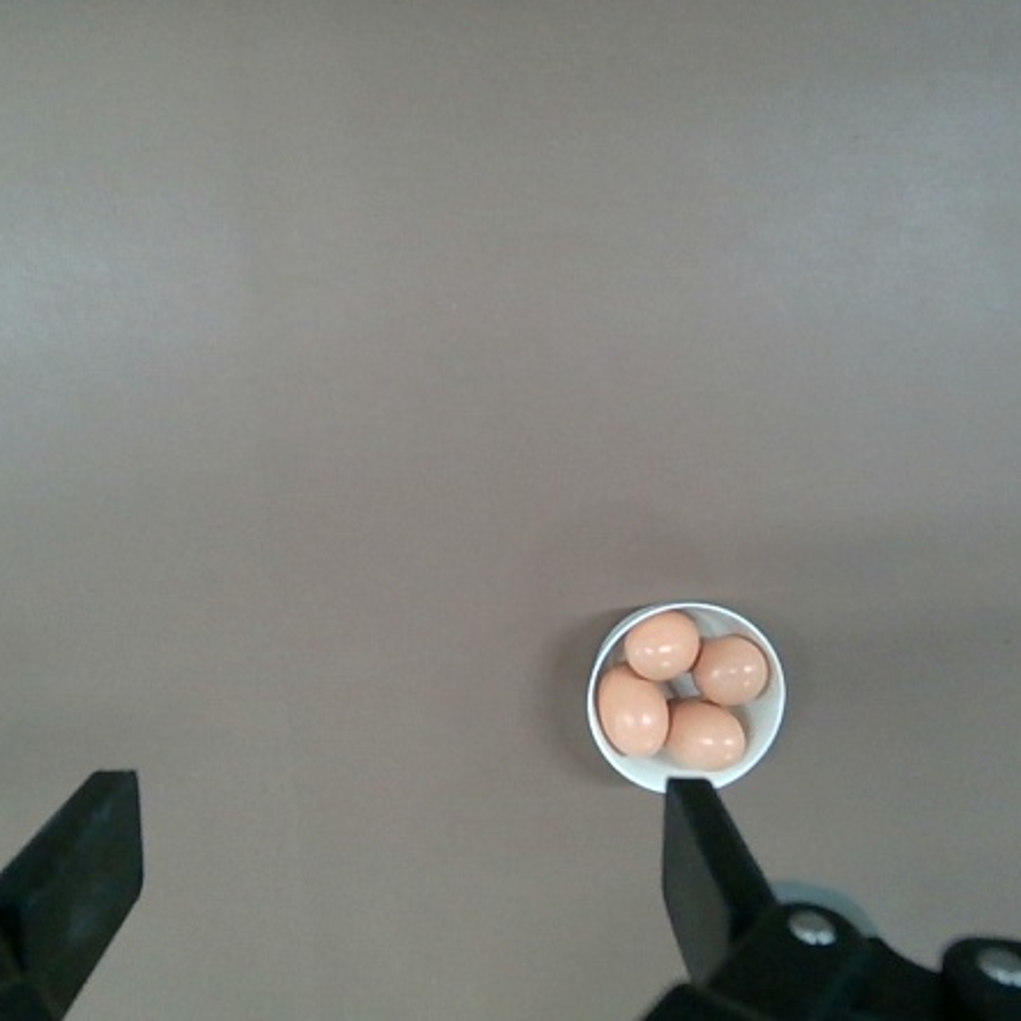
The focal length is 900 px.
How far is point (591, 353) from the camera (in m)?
0.55
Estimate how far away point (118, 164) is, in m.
0.53
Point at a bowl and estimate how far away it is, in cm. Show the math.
Pixel: (764, 711)
Edge pixels: (586, 697), (784, 697)
Span in the image = 784 - 586 = 198 px
Real span ≈ 11.7 cm
Depth = focal length * real span / span in the image = 900 * 11.7 / 198 = 53.2 cm
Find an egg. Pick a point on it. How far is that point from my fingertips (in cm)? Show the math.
Where the fingertips would meet: at (410, 796), depth ≈ 16.4 cm
Egg: at (630, 704), depth ≈ 52.4 cm
Forward = object depth - fingertip depth = 52.4 - 16.4 = 36.0 cm
Right of the fingertips ≈ 10.6 cm
Down from the fingertips ≈ 7.7 cm
Total distance = sqrt(forward^2 + right^2 + down^2) = sqrt(36.0^2 + 10.6^2 + 7.7^2) = 38.3 cm
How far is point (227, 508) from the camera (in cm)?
55.1
